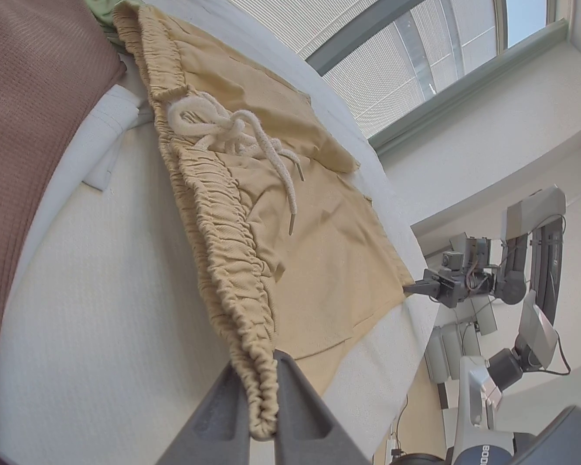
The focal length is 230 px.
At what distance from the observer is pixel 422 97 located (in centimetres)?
171.1

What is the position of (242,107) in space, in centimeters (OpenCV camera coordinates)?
(-4.2, -11.7, 19.1)

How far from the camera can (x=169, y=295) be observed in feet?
0.347

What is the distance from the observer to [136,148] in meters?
0.125

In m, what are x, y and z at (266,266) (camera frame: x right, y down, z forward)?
(-0.011, 0.015, 0.098)

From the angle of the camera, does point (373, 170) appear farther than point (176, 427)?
Yes

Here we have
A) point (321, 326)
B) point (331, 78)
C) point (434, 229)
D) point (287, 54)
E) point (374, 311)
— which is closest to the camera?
point (321, 326)

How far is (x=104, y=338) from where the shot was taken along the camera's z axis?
7.2 centimetres

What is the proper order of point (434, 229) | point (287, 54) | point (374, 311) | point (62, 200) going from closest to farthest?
point (62, 200) < point (374, 311) < point (287, 54) < point (434, 229)

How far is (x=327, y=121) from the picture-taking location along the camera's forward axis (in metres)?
0.613

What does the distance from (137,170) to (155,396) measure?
5.13 inches

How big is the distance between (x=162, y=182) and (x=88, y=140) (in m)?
0.054

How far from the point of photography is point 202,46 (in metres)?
0.182

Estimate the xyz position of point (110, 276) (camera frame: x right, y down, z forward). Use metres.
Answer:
(-0.085, 0.021, 0.085)

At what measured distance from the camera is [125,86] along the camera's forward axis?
0.432 ft

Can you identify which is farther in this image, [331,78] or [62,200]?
[331,78]

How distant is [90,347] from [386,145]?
2.319m

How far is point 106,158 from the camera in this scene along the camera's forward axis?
101 millimetres

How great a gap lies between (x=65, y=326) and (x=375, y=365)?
0.994 ft

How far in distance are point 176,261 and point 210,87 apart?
0.492 ft

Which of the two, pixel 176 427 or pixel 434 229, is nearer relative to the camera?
pixel 176 427

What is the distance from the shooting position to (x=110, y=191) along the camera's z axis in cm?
10.1

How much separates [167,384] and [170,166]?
110mm
